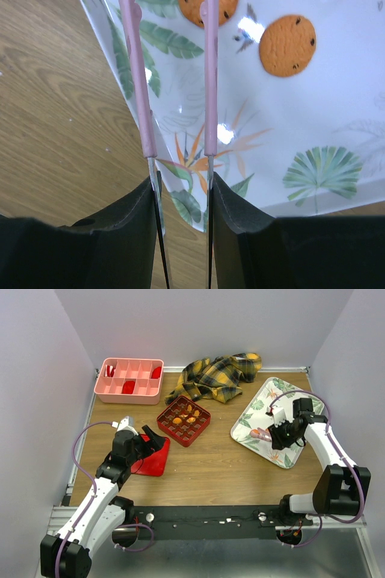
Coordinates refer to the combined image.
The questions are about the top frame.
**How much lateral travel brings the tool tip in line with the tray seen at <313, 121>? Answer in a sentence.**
The left/right displacement of the tray seen at <313, 121> relative to the tool tip is 0.109 m right.

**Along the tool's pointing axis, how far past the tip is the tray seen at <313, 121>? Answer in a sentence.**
Along the tool axis, the tray seen at <313, 121> sits beyond the tool tip by 0.064 m.

